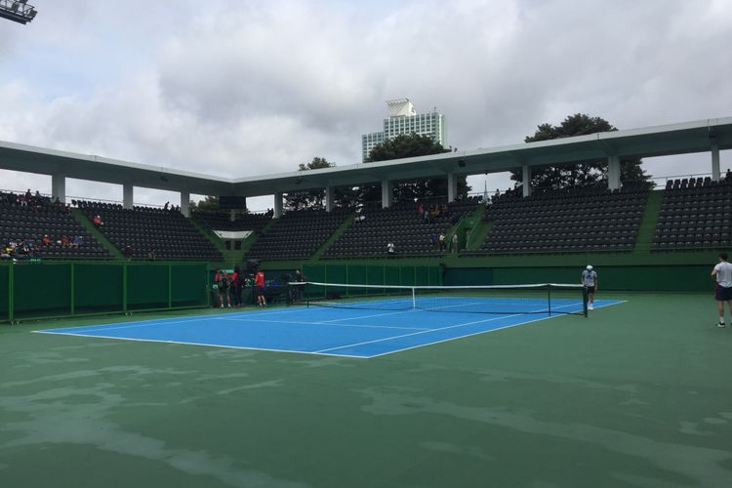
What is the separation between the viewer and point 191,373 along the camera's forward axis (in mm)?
8766

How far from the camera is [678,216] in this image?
115 ft

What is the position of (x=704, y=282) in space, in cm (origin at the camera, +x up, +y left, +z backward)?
(-207, -1813, -3131)

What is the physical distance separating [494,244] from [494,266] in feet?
6.02

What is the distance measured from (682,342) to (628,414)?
6.62 m

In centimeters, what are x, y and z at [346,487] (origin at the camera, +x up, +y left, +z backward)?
(-173, 13, -414)

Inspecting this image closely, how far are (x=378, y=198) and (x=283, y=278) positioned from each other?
31.8 metres

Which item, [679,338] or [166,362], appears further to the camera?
[679,338]

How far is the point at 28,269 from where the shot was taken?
1842 centimetres

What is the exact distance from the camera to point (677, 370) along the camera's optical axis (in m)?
8.48

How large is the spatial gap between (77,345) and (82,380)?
4.60m

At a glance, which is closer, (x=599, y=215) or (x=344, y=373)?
(x=344, y=373)

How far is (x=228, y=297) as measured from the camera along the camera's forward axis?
81.1 ft

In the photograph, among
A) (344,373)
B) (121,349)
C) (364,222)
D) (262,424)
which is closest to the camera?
(262,424)

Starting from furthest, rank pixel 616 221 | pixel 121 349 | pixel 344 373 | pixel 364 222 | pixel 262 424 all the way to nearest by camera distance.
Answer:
pixel 364 222 > pixel 616 221 > pixel 121 349 > pixel 344 373 > pixel 262 424

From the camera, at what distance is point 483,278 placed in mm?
37562

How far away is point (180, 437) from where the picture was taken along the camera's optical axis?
5398 mm

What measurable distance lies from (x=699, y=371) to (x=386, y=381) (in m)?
4.52

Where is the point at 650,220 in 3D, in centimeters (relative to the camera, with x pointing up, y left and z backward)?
(147, -1747, -3588)

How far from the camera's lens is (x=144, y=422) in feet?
19.6

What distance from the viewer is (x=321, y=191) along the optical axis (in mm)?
62219

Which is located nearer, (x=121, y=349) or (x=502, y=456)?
(x=502, y=456)

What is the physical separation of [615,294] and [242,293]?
19724mm
